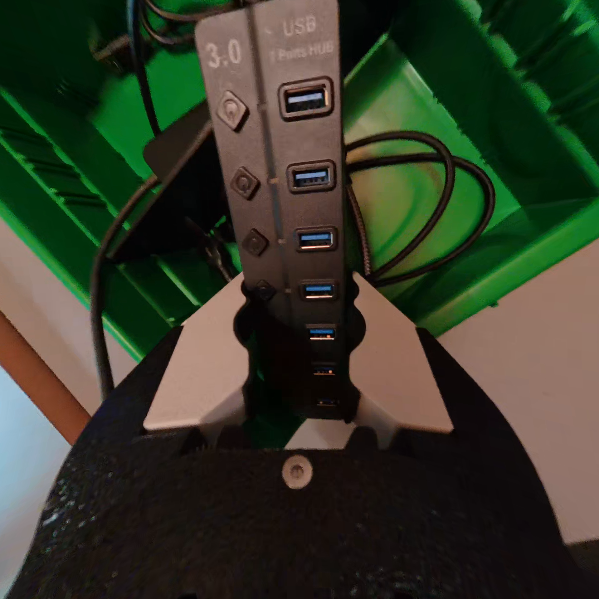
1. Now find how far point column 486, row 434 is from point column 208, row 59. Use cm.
13.4
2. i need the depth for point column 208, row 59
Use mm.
80
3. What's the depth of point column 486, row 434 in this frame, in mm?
60
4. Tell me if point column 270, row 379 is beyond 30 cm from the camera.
No.
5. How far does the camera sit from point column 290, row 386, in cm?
13.4
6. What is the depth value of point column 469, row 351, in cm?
18.8
